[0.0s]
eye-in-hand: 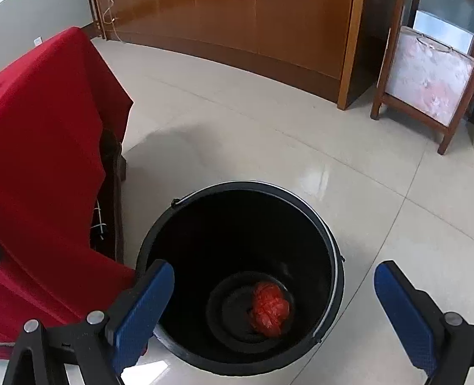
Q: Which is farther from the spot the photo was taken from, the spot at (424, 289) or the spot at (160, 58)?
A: spot at (160, 58)
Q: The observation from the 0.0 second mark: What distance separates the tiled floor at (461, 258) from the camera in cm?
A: 45.8
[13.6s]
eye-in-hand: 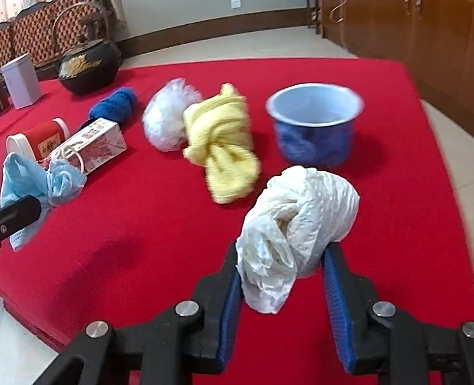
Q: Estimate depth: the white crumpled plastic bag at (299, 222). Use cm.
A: 11.5
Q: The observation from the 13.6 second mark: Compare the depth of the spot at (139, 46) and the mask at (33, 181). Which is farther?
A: spot at (139, 46)
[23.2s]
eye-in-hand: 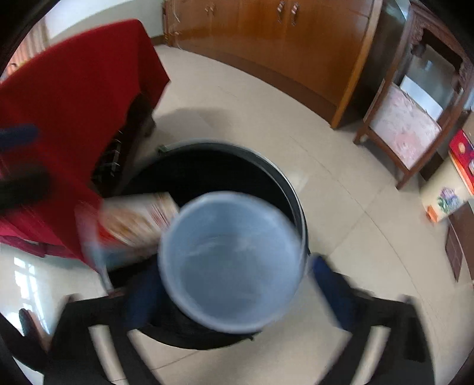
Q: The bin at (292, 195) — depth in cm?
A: 20.4
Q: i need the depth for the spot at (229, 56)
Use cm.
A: 96.5
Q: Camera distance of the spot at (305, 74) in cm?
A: 64.9
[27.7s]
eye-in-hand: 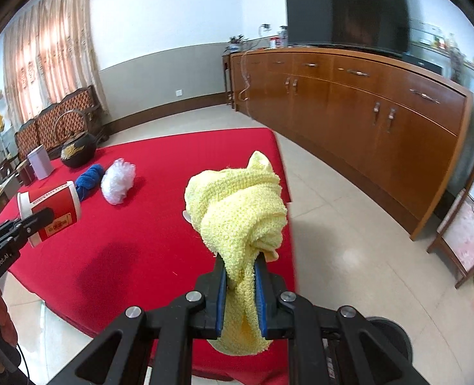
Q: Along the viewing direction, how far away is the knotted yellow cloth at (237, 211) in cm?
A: 10.9
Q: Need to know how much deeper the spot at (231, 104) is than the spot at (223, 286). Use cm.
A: 253.6
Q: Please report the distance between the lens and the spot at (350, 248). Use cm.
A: 71.3
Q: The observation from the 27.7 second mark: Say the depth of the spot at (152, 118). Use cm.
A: 252.0
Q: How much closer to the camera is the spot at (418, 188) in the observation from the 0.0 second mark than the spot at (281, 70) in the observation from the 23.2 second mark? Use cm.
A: 13.5
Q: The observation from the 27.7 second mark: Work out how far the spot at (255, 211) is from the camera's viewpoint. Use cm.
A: 10.6
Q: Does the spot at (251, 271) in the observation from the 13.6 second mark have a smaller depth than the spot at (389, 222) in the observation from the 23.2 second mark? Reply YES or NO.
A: YES
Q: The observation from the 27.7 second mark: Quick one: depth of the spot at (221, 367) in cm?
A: 12.8
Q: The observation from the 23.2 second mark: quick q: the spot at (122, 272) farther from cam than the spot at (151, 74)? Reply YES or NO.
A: NO
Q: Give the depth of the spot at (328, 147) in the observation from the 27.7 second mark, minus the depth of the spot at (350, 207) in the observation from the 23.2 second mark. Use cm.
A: 67.1
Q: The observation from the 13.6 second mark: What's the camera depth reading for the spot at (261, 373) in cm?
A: 14.7
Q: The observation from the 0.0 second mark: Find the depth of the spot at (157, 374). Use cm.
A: 40.5
